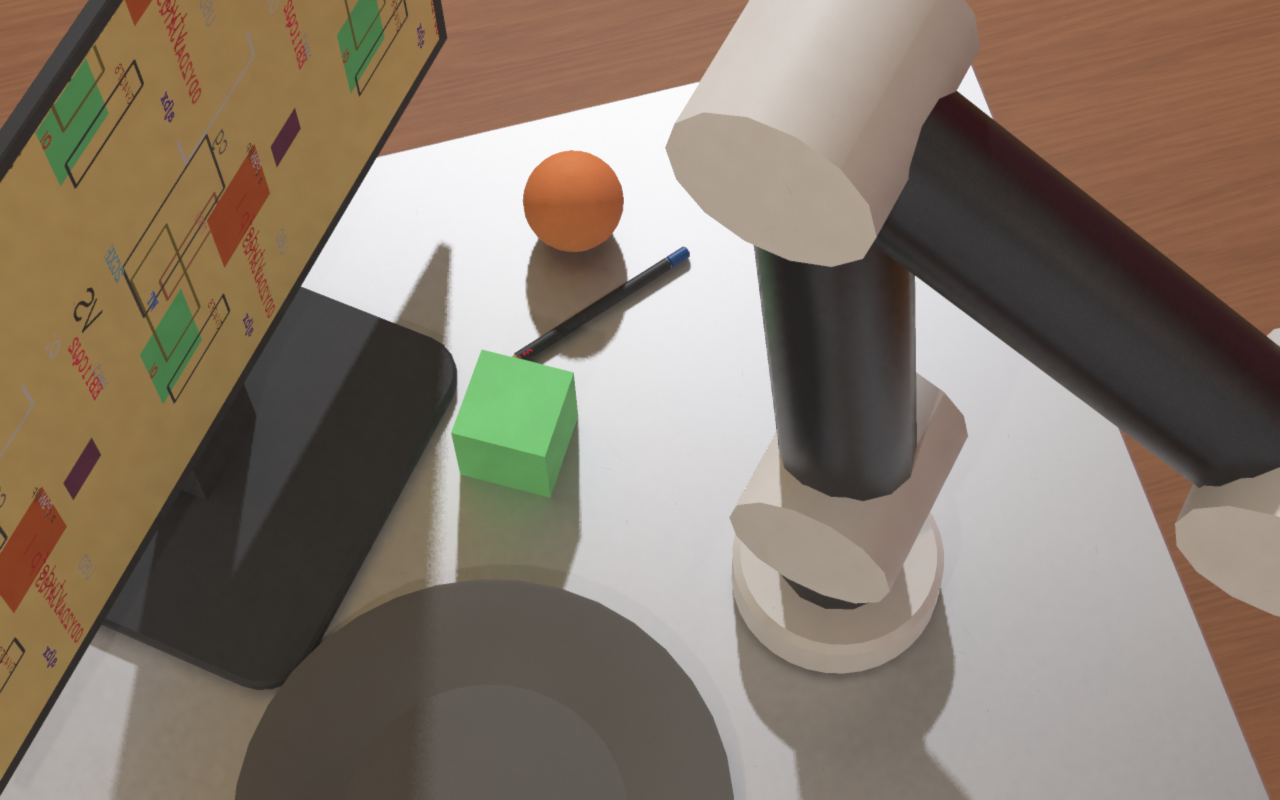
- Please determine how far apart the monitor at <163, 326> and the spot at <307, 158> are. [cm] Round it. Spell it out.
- Fourteen centimetres.
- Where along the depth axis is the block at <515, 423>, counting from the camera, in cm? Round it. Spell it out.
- One hundred seventeen centimetres.
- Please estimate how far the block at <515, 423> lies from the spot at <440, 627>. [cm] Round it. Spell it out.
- Eleven centimetres.
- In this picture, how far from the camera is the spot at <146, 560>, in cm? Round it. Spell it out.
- One hundred nineteen centimetres.
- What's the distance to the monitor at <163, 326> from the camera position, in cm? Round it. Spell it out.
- One hundred four centimetres.
